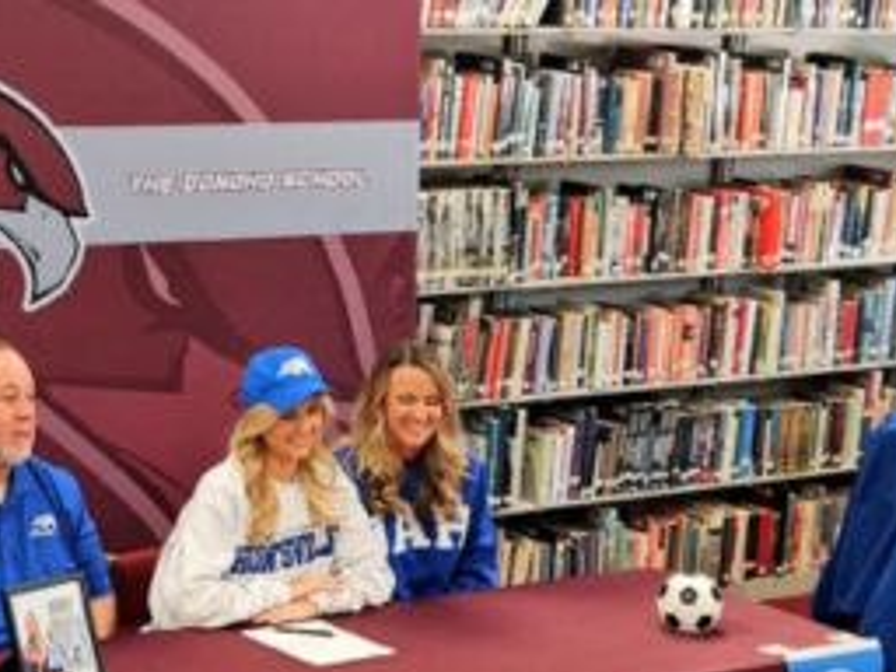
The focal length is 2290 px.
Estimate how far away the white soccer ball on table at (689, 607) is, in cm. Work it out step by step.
Edges: (655, 603), (723, 603)
Real size ~ 13.8 cm
Apparent size = 723 - 655 = 68 px
Distance from the camera = focal length * real size / apparent size = 2290 * 13.8 / 68 = 464.7 cm
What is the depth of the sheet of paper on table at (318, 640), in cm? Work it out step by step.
Edges: (242, 632), (394, 650)
Real size ~ 30.1 cm
Apparent size = sqrt((394 - 242)**2 + (650 - 632)**2) = 153 px
Distance from the camera = focal length * real size / apparent size = 2290 * 30.1 / 153 = 450.5 cm
